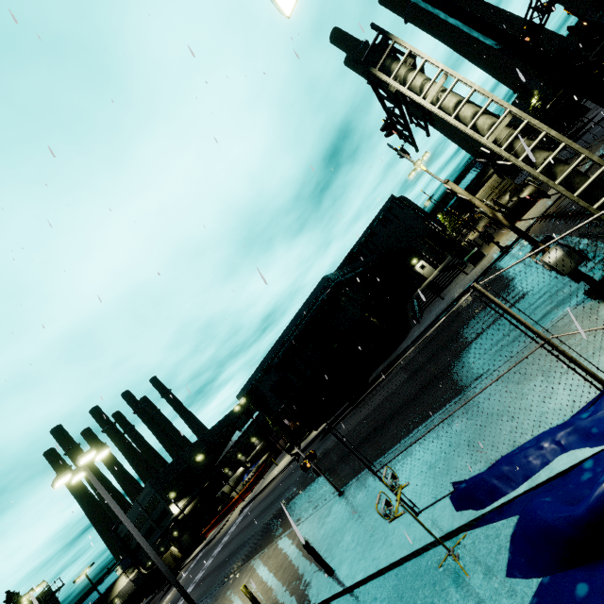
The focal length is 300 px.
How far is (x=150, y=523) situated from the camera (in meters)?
61.1

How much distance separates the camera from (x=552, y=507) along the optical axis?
446cm

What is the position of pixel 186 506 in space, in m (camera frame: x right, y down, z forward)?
(-21.83, 38.59, 57.03)

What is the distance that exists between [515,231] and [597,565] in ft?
25.1

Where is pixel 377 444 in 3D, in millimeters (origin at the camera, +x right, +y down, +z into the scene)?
(3804, 7202, 15312)

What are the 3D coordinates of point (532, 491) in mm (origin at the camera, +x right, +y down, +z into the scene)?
(4235, 3473, 5543)

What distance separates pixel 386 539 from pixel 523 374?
5872 mm

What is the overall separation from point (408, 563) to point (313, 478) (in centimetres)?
1563

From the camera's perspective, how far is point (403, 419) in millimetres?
14711

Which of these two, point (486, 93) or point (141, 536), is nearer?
point (486, 93)

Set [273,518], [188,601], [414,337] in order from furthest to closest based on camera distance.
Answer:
1. [414,337]
2. [273,518]
3. [188,601]

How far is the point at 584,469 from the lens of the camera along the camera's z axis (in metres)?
5.04

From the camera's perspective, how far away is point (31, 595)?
83.5 inches

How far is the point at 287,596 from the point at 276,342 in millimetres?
27218

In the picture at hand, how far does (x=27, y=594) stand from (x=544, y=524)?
3636cm

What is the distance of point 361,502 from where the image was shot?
36.3 feet

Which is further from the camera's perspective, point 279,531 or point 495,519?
point 279,531

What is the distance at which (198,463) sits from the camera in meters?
65.5

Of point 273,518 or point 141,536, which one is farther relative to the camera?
point 273,518

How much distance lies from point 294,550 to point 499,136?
16778 mm

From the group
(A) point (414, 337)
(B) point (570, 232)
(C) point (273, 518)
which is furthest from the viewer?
(A) point (414, 337)

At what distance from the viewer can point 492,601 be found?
4.80m

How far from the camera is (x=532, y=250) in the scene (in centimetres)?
876
